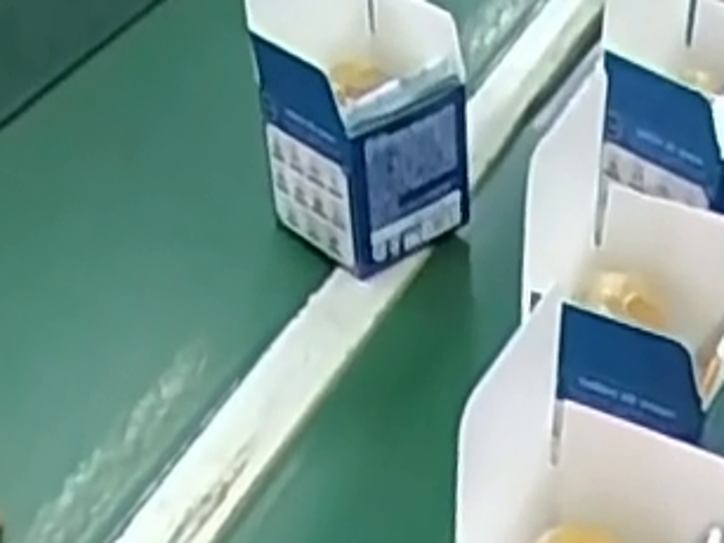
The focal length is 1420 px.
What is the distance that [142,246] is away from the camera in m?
1.019

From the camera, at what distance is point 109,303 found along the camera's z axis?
3.334 ft

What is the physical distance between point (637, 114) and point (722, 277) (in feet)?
0.438

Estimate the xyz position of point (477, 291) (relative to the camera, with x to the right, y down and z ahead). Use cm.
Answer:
(6.5, 1.1, 80.0)

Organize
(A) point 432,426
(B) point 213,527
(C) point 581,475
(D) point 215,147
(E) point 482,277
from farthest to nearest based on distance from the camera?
(D) point 215,147
(E) point 482,277
(A) point 432,426
(B) point 213,527
(C) point 581,475

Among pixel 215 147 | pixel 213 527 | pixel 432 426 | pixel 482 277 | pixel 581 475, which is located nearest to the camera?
pixel 581 475

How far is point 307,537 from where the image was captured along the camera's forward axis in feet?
2.014

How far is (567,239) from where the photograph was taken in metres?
0.638

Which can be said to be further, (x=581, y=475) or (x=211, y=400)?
(x=211, y=400)

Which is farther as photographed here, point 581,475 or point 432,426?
point 432,426

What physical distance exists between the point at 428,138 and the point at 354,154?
49 mm

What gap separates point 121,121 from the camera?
1019 millimetres

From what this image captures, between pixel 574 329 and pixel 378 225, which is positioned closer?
pixel 574 329

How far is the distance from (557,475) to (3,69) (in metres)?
0.626

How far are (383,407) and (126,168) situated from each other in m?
0.391

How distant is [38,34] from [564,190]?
0.518 metres

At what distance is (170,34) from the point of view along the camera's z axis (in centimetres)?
102.2

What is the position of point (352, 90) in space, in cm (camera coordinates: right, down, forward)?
(-0.5, -9.5, 74.7)

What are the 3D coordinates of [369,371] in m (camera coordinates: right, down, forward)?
(0.004, 0.051, 0.715)

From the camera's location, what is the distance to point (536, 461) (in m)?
0.527

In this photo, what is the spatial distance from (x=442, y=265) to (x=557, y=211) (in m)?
0.166

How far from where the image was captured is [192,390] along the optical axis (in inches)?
27.60

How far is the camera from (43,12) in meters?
1.019
